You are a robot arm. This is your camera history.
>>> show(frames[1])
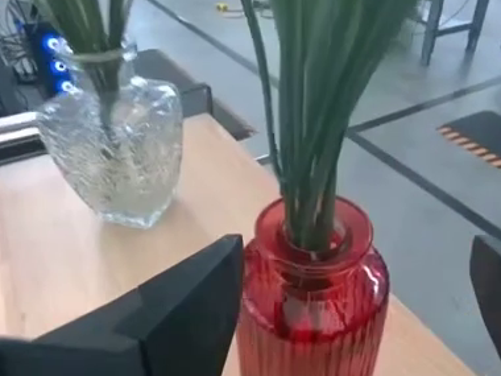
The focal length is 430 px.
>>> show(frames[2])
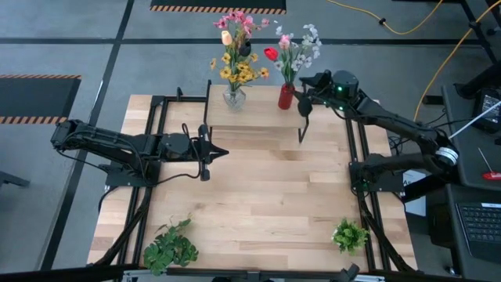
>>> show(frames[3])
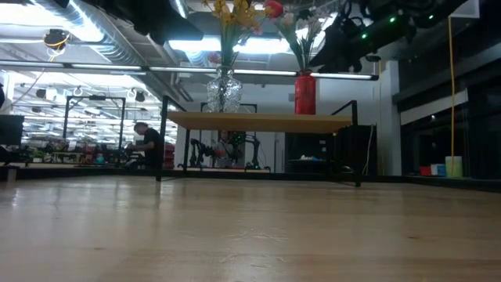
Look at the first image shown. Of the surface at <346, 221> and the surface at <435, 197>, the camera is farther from the surface at <435, 197>.
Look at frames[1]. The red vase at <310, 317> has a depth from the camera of 5 inches.
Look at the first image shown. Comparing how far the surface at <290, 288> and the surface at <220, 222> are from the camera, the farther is the surface at <220, 222>.
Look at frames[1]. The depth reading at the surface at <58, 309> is 11 inches.
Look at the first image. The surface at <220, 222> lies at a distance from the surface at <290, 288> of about 8 inches.
